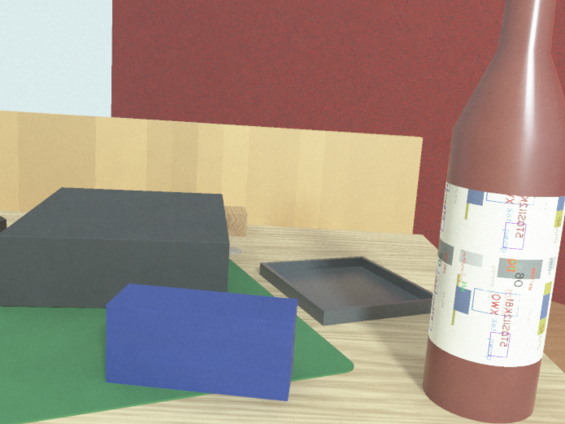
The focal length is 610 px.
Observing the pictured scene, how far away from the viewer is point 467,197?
1.260 ft

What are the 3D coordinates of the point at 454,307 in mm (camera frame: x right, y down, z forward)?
(112, 62, 398)

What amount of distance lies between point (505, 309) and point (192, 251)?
0.896 feet

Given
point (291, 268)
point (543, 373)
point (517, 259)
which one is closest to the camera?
point (517, 259)

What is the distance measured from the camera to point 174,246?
1.770 feet

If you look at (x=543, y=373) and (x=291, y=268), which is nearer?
(x=543, y=373)

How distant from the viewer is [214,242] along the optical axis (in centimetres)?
54.3

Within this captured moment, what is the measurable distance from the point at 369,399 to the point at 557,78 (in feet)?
0.79

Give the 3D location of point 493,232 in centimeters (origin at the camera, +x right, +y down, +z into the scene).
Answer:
(13.0, 1.3, 37.6)

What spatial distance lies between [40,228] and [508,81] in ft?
1.34

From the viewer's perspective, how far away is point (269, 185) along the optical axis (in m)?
1.00

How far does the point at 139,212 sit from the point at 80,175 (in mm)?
400

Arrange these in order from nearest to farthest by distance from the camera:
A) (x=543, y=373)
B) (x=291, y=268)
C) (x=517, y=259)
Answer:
(x=517, y=259) → (x=543, y=373) → (x=291, y=268)

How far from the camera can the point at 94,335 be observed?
486 mm

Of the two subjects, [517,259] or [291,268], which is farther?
[291,268]

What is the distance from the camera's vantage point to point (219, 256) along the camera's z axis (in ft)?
1.79

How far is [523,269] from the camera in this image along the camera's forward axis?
377 millimetres

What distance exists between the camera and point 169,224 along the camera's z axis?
597mm

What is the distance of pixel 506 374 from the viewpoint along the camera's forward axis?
39.1 centimetres

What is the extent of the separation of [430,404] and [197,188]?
2.143 ft

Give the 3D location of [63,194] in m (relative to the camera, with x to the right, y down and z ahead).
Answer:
(-0.254, -0.020, 0.704)

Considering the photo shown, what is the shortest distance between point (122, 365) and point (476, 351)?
233mm
